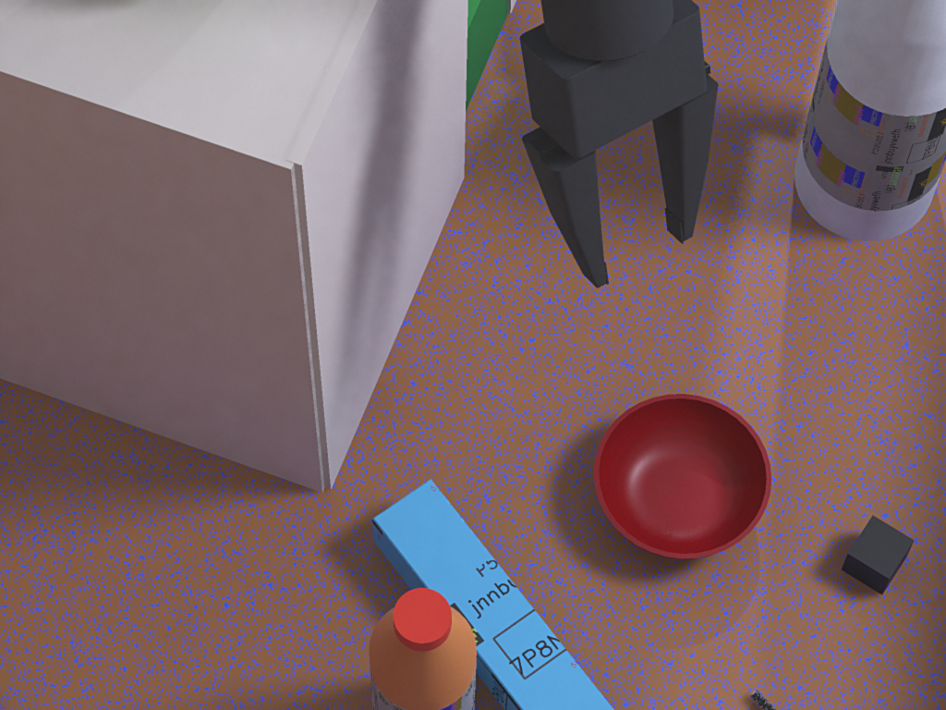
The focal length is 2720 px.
Q1. If I'm looking through this camera, how far away is the bottle at (422,655) (cm)?
A1. 141

Q2. Need depth of the point at (470,679) from the camera. [cm]
A2. 145

Q3. I want to know how far the point at (470,679) is from the block at (877,555). [cm]
A3. 27

Q4. Is the point at (664,76) at a shallower depth than the bowl at (682,476)?
A4. yes

